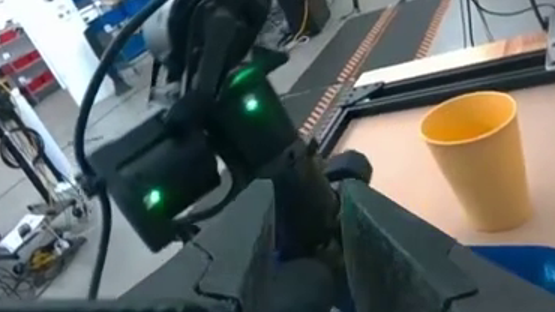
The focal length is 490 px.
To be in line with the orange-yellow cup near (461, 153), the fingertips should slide 0.154 m right.
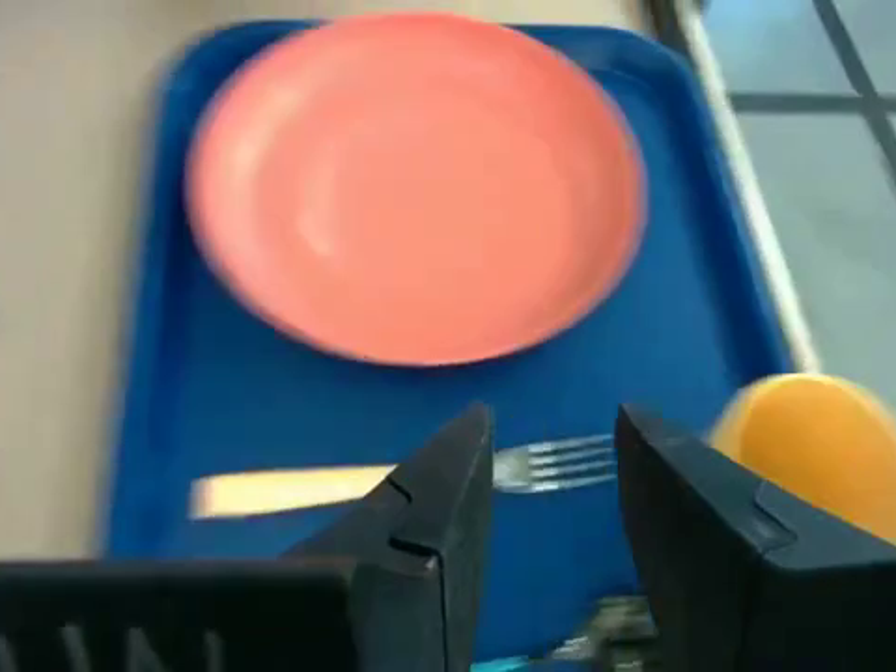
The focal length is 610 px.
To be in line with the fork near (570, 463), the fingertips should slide 0.021 m right.
